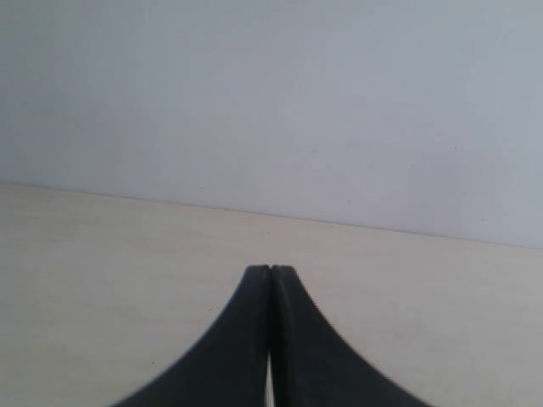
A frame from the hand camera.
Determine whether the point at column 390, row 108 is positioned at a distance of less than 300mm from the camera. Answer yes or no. No.
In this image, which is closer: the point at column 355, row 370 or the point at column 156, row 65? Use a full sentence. In this photo, of the point at column 355, row 370 and the point at column 156, row 65, the one closer to the camera is the point at column 355, row 370.
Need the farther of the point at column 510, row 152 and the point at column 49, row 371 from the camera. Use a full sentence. Measured from the camera, the farther of the point at column 510, row 152 and the point at column 49, row 371 is the point at column 510, row 152.
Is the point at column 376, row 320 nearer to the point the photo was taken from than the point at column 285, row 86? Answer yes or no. Yes.
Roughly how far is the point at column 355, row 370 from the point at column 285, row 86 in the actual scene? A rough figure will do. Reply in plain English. Straight-line distance, the point at column 355, row 370 to the point at column 285, row 86: 562mm.
